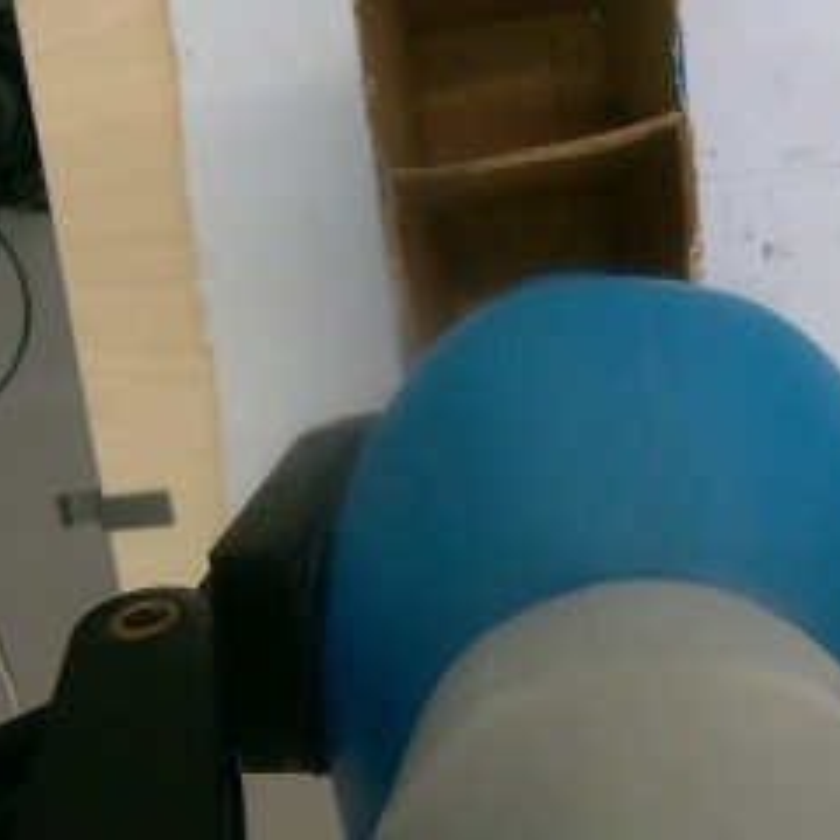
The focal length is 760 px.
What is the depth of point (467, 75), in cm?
38.7
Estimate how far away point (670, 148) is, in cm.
24.8
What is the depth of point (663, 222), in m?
0.276
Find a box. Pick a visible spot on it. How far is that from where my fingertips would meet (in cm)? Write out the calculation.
Where the fingertips would meet: at (572, 472), depth ≈ 11.4 cm
Box: at (526, 92), depth ≈ 38.8 cm
Ahead = object depth − fingertip depth = 38.8 − 11.4 = 27.4 cm
Right of the fingertips ≈ 0.0 cm
Down from the fingertips ≈ -17.6 cm
Distance = √(ahead² + right² + down²) = √(27.4² + 0.0² + (-17.6)²) = 32.6 cm
